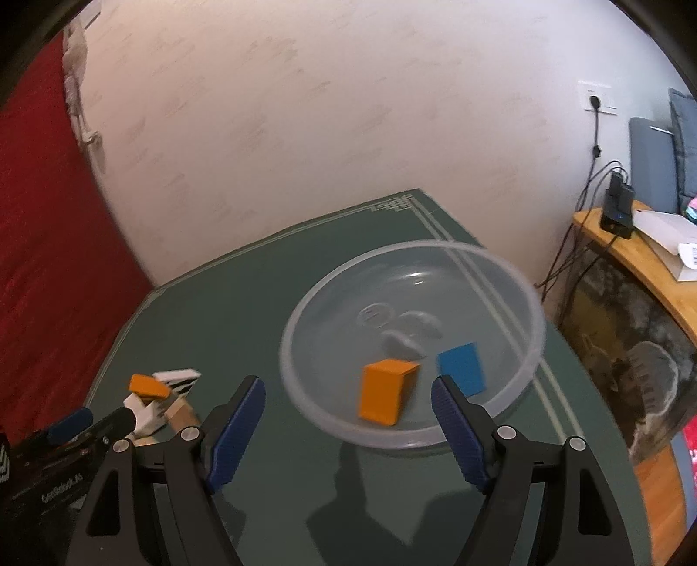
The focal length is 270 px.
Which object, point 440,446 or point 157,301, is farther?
point 157,301

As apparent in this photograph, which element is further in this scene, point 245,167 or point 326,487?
point 245,167

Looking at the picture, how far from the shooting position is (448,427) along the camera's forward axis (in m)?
0.087

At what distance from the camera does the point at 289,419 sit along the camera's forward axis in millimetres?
206

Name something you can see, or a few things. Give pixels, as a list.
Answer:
- clear bowl [514,392]

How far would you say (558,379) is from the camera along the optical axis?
0.152m

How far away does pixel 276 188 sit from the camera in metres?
0.525

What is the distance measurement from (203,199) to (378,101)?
1.461 feet

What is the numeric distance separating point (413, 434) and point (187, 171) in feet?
2.187

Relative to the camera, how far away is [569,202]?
0.498 meters

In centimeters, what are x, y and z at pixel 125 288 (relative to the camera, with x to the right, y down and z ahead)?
(-60.6, -4.7, 53.2)

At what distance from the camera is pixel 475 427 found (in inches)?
2.82

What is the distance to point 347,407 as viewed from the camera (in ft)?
0.649

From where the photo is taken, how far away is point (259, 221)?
0.570 m

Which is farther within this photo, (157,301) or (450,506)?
(157,301)

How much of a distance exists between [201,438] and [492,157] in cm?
65.2

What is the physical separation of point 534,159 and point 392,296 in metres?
0.542

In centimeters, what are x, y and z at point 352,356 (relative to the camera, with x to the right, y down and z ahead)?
(0.1, 4.6, 23.7)
